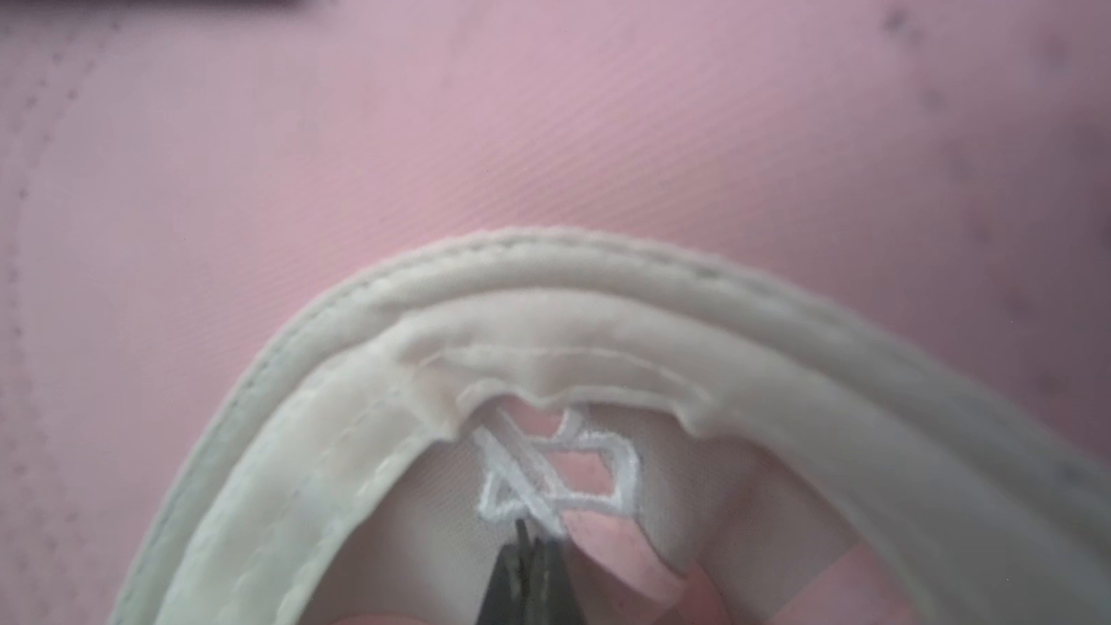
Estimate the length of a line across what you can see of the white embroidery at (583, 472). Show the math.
Actual size ≈ 2.8 cm
Edge pixels: (484, 472), (639, 473)
Apparent size = sqrt((639 - 484)^2 + (473 - 472)^2) = 155 px
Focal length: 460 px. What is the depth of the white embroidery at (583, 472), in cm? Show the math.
Depth = focal length * actual size / apparent size = 460 * 2.8 / 155 = 8.3 cm
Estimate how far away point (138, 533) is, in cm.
7.4
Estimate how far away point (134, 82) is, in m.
0.065
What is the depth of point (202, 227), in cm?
6.8
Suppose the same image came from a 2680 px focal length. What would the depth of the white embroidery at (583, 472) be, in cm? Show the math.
Depth = focal length * actual size / apparent size = 2680 * 2.8 / 155 = 48.4 cm
